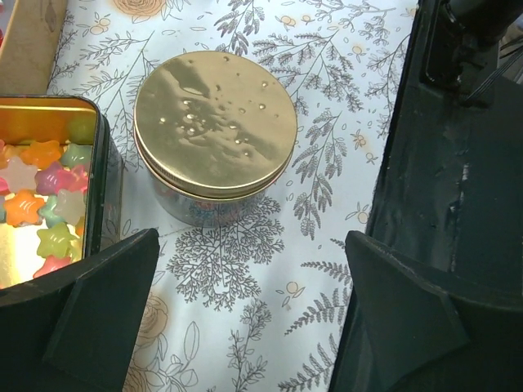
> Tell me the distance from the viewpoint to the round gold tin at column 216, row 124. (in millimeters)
From where the picture was taken, the round gold tin at column 216, row 124 is about 157 millimeters away.
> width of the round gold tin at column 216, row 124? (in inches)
The round gold tin at column 216, row 124 is roughly 3 inches across.
